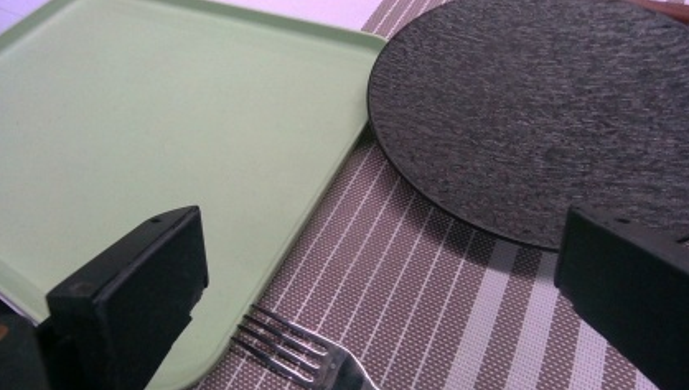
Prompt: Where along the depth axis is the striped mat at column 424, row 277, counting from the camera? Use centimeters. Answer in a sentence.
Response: Measured from the camera, the striped mat at column 424, row 277 is 18.5 centimeters away.

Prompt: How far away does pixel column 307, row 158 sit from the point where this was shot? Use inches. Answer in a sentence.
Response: Pixel column 307, row 158 sits 9.2 inches from the camera.

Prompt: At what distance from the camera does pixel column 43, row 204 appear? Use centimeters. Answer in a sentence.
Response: Relative to the camera, pixel column 43, row 204 sits at a depth of 23.9 centimeters.

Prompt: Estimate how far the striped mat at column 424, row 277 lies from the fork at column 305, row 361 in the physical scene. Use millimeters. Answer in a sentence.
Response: The 3D distance between the fork at column 305, row 361 and the striped mat at column 424, row 277 comes to 72 millimeters.

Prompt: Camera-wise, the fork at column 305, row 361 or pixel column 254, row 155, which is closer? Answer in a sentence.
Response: Between the fork at column 305, row 361 and pixel column 254, row 155, the one closer to the camera is the fork at column 305, row 361.

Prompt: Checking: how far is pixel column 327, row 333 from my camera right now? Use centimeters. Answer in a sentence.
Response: From where the picture was taken, pixel column 327, row 333 is about 17.6 centimeters away.

